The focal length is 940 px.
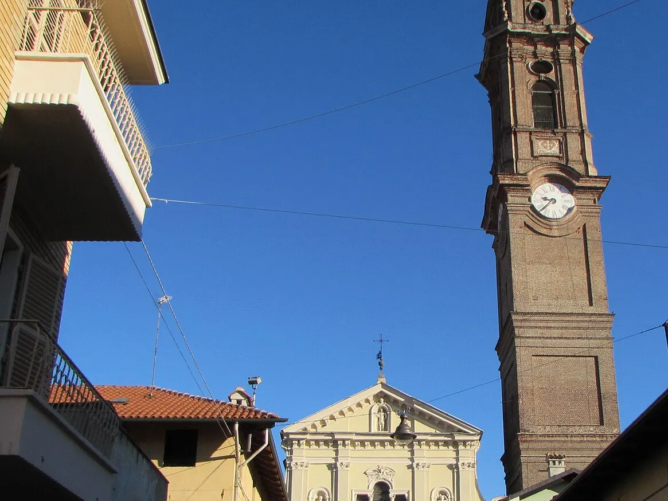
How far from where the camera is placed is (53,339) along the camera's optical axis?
9.54 m

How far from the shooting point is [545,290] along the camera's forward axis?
159 feet

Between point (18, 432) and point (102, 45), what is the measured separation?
513 centimetres

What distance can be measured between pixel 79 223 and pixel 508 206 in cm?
4022

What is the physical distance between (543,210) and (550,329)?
685 centimetres

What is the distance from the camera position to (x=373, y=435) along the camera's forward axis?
174ft

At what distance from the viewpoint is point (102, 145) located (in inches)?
417

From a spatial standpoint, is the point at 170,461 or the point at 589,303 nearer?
the point at 170,461

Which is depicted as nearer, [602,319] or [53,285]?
[53,285]

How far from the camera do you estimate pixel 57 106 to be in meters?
9.78

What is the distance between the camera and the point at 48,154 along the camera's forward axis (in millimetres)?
10719

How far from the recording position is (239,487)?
2379 centimetres

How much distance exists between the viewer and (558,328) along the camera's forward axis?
47379 mm

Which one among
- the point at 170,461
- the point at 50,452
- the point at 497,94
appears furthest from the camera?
the point at 497,94

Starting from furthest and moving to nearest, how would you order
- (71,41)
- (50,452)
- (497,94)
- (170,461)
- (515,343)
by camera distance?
(497,94) → (515,343) → (170,461) → (71,41) → (50,452)

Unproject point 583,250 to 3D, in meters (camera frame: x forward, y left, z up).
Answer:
(49.41, -13.42, 0.03)

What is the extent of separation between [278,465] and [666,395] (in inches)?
654

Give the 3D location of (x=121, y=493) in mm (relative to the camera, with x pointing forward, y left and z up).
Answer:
(13849, 3079, -3550)

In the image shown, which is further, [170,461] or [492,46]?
[492,46]

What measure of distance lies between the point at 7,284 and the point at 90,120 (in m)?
2.61

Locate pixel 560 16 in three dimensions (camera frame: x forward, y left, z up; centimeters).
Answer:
(5692, -1382, 1423)

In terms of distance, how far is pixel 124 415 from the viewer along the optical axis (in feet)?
72.6

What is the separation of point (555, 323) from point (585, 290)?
2.65 meters
